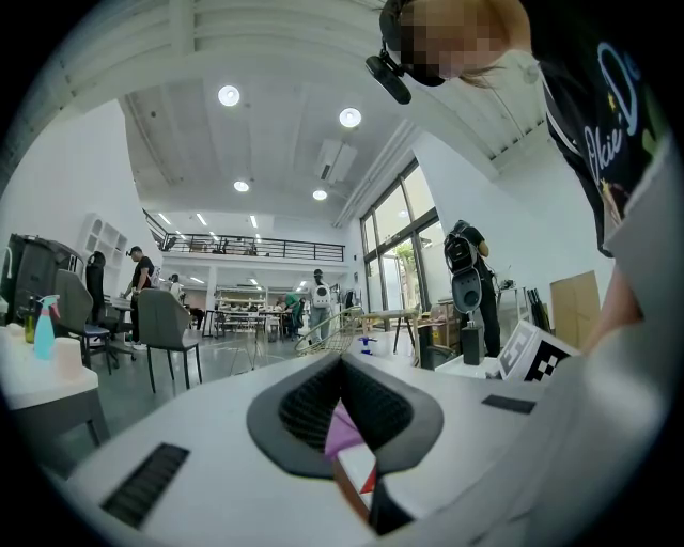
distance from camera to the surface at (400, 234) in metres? 4.12
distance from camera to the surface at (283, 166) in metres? 4.81
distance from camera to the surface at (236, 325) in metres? 4.68
